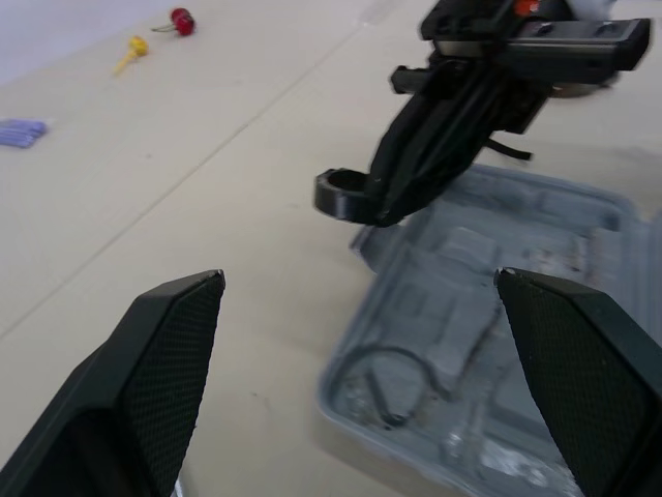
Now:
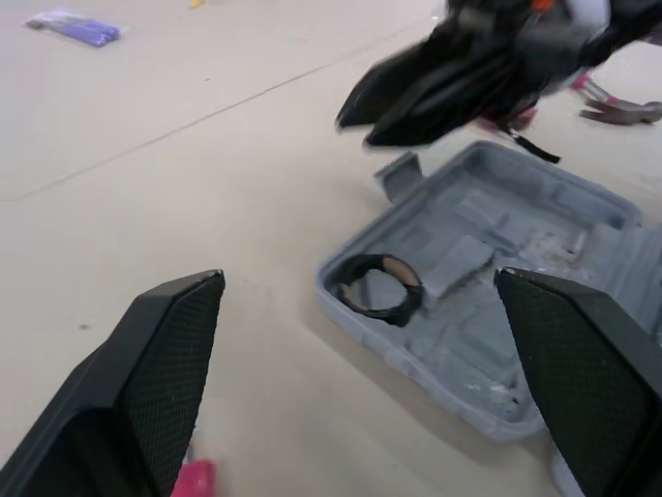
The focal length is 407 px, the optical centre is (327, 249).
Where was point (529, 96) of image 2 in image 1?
moved
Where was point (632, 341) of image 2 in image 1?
on the gripper
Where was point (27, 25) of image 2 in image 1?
out of view
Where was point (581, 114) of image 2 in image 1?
hidden
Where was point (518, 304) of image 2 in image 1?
on the gripper
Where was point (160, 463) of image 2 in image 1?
on the gripper
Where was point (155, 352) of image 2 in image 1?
on the gripper
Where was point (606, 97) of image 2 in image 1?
hidden
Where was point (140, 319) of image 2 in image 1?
on the gripper
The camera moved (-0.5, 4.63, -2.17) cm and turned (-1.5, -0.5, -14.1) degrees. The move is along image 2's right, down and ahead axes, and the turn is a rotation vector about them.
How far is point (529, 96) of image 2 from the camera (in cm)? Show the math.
In image 1: it moved, so can't triangulate
Estimated depth: about 18.9 cm
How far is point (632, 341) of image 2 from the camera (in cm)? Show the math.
In image 1: it moves with the camera, so can't triangulate
Estimated depth: about 6.4 cm
